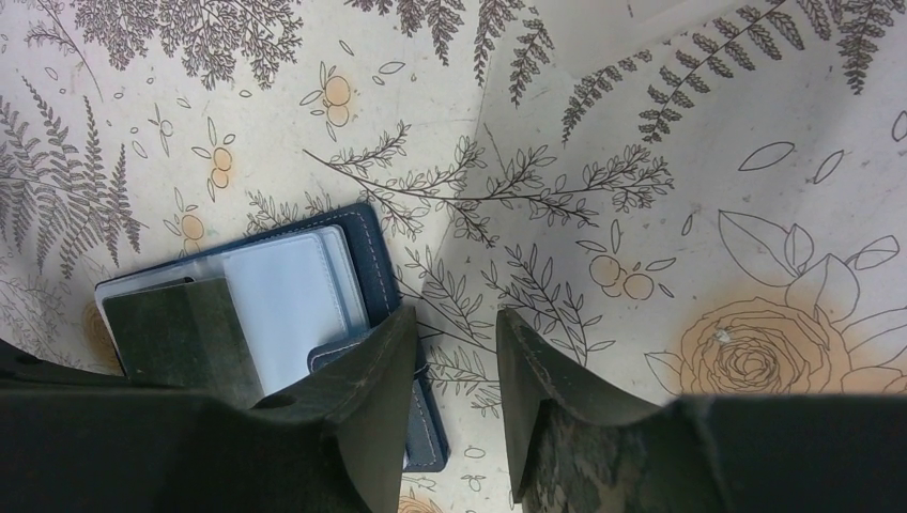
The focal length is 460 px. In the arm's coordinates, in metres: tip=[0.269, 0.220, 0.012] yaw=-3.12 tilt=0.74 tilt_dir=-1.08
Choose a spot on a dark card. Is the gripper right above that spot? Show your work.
Dark card: at (174, 323)
Going straight down, the gripper lands at: (465, 310)
Error right in the image ~ -0.127 m
Error up in the image ~ -0.016 m
Image right, in the arm's axes = (cos(yaw), sin(yaw)) = (cos(-3.12), sin(-3.12)) = (-1.000, -0.022)
Image up, in the arm's axes = (-sin(yaw), cos(yaw)) = (0.022, -1.000)
Move = error right * image right + error up * image up = -0.127 * (-1.000, -0.022) + (-0.016) * (0.022, -1.000) = (0.127, 0.019) m
New position = tip + move = (0.269, 0.220) + (0.127, 0.019) = (0.396, 0.239) m
Distance to move = sqrt(0.127**2 + 0.019**2) = 0.128 m
Lined up (within 0.02 m)? 0.128 >= 0.02, so no
